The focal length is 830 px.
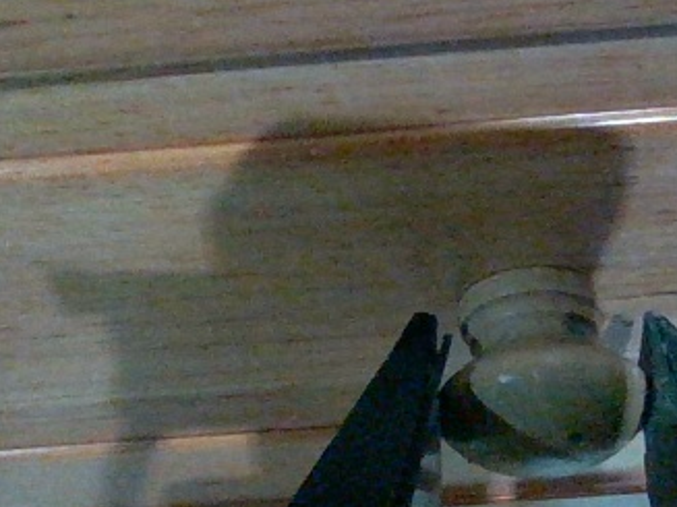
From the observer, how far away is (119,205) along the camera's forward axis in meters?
0.088

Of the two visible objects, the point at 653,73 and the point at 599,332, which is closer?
the point at 653,73

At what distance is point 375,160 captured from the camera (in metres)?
0.080

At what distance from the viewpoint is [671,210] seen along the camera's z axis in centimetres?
8.5

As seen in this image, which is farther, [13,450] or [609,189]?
[13,450]

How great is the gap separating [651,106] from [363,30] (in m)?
0.028

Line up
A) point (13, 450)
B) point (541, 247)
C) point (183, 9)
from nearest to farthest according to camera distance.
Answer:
point (183, 9), point (541, 247), point (13, 450)

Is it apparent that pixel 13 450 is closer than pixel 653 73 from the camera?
No

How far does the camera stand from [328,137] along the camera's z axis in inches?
3.08

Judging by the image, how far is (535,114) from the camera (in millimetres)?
74

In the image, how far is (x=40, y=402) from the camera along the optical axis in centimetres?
12.7

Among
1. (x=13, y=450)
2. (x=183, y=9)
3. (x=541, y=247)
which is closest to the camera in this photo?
(x=183, y=9)

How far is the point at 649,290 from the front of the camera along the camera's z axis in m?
0.098

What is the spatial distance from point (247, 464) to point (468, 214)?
78 millimetres

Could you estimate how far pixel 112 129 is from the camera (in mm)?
79

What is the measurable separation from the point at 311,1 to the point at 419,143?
0.019 m

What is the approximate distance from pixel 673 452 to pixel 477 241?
3.0 cm

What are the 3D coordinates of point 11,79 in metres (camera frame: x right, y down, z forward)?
(-0.028, -0.015, 0.074)

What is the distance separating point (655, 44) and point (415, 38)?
0.021 m

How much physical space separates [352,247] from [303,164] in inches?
0.57

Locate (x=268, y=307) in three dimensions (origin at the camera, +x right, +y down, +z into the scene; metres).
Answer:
(-0.008, 0.006, 0.103)

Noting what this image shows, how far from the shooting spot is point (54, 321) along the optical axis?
107 millimetres

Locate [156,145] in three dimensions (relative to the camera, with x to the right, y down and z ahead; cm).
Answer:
(-1.7, -1.0, 8.0)
